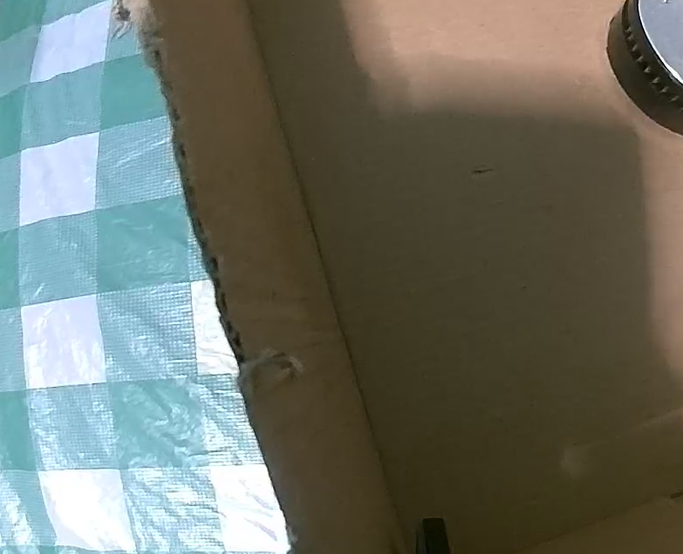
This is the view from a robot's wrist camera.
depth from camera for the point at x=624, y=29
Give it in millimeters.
~151 mm
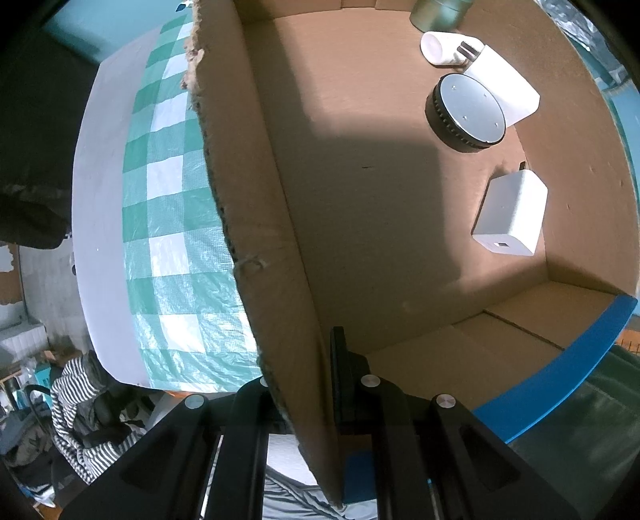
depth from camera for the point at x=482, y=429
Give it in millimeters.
~47 mm
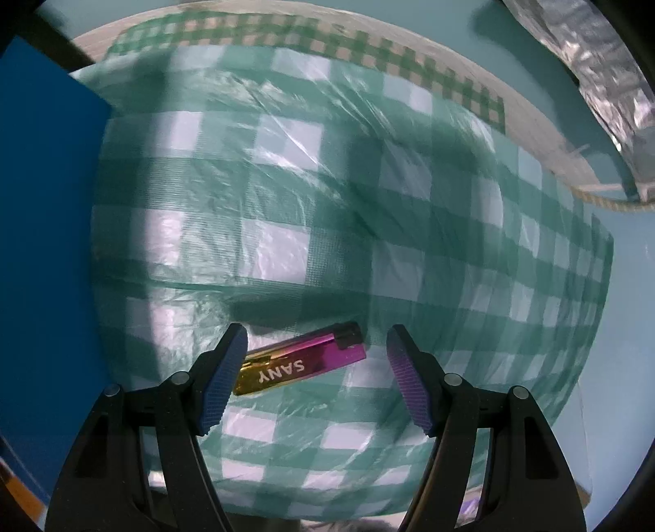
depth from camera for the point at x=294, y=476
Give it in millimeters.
~149 mm
